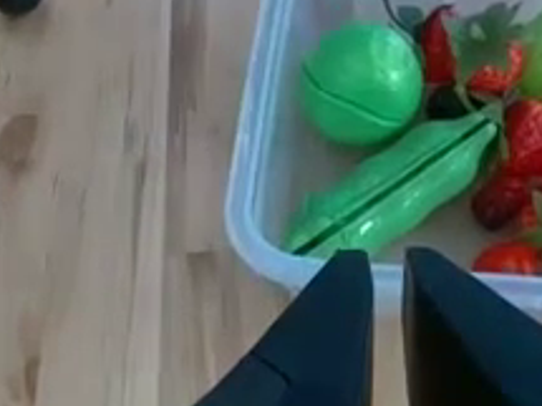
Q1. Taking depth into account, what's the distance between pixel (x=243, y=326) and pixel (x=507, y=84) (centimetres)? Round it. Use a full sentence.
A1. As the crow flies, pixel (x=243, y=326) to pixel (x=507, y=84) is 16 cm.

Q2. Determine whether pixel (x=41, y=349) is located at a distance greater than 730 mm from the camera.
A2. no

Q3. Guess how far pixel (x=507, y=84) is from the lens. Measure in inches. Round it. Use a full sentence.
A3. From the viewpoint of this photo, pixel (x=507, y=84) is 14 in away.

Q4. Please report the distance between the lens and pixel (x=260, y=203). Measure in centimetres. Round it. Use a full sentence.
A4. Relative to the camera, pixel (x=260, y=203) sits at a depth of 32 cm.

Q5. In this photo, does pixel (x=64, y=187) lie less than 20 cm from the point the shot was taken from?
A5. no

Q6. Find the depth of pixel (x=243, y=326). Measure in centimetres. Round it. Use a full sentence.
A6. From the lens, pixel (x=243, y=326) is about 34 cm away.

